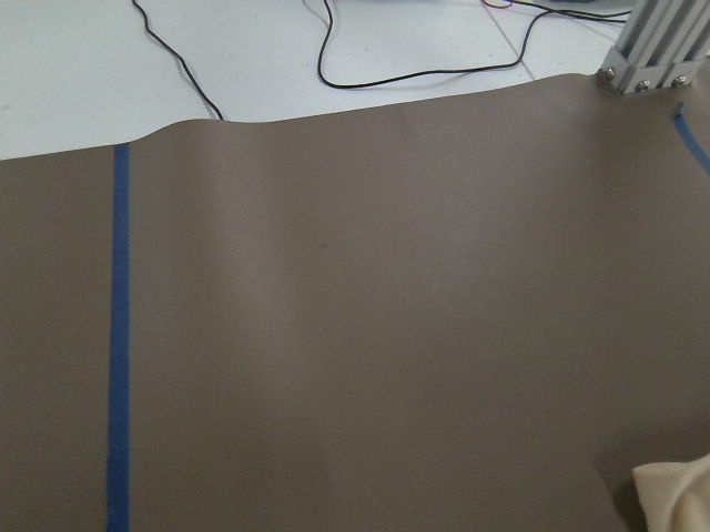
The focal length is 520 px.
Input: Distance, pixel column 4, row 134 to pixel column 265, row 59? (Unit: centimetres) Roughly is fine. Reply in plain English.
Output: Pixel column 4, row 134 and pixel column 265, row 59 are 28 centimeters apart.
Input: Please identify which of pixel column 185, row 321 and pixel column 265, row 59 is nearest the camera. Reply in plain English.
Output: Between pixel column 185, row 321 and pixel column 265, row 59, the lens is nearest to pixel column 185, row 321.
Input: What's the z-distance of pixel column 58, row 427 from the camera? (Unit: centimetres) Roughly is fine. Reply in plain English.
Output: Pixel column 58, row 427 has a depth from the camera of 25 centimeters.
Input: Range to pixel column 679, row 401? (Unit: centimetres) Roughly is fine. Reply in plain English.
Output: Pixel column 679, row 401 appears at a camera distance of 27 centimeters.
